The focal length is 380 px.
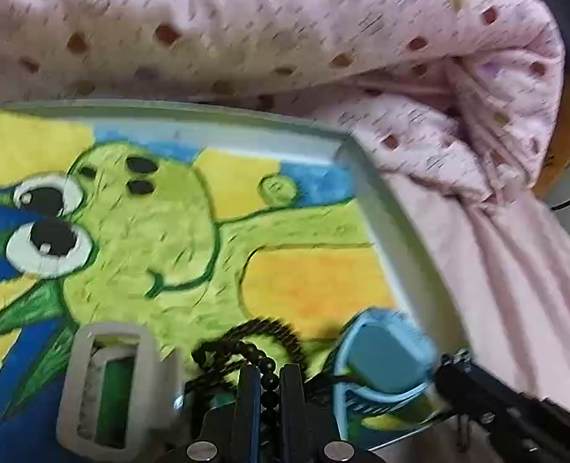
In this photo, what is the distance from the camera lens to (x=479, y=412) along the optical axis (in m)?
0.15

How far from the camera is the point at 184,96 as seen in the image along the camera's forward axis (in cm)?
29.3

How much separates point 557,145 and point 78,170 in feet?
1.94

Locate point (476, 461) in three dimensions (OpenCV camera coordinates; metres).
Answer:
(0.128, 0.143, 0.190)

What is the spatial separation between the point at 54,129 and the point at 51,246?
0.333ft

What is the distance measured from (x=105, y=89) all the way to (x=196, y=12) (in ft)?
0.32

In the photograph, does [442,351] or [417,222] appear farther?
[417,222]

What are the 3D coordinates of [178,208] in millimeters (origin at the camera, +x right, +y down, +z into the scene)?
(-70, -16, 247)

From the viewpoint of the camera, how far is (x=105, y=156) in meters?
0.25

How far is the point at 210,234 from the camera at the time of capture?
0.24 metres

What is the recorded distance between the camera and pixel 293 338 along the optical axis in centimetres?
20.9

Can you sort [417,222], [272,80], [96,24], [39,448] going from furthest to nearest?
[417,222], [272,80], [96,24], [39,448]

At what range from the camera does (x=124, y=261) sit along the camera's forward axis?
0.674ft

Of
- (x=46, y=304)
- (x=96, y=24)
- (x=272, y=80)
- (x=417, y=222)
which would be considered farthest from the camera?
(x=417, y=222)

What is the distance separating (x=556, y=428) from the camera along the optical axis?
0.15 meters

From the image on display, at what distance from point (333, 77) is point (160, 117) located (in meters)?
0.15

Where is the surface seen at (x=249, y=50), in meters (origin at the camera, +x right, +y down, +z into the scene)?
(-0.024, -0.132, 0.253)

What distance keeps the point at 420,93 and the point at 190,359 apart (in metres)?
0.36

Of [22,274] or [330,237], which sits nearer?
[22,274]

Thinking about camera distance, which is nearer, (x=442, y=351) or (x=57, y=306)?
(x=57, y=306)

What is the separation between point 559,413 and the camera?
6.22 inches

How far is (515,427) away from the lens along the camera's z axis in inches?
4.99

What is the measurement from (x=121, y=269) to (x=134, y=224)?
0.117ft
